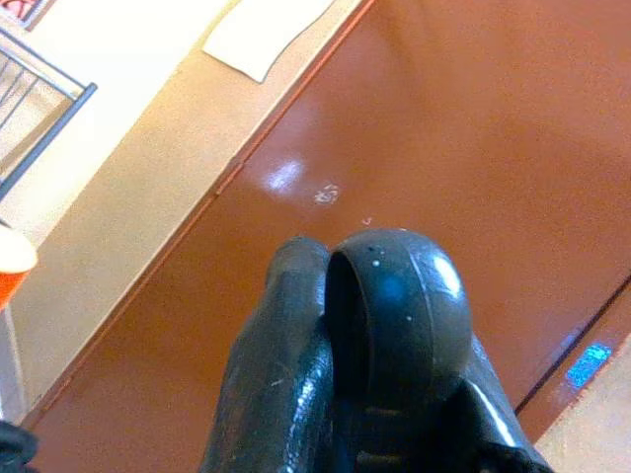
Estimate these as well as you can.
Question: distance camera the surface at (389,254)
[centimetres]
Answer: 6

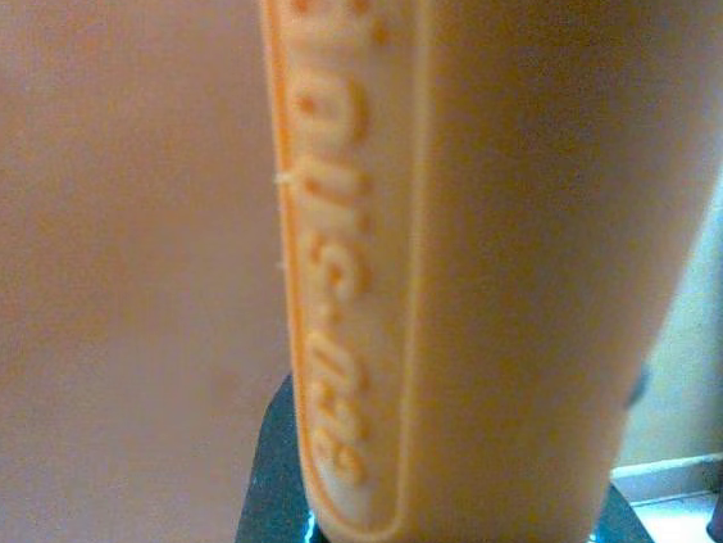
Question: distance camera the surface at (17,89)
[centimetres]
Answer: 52

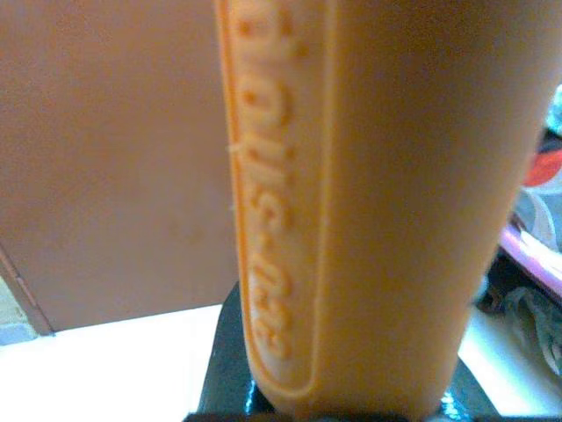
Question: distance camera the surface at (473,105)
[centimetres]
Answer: 4

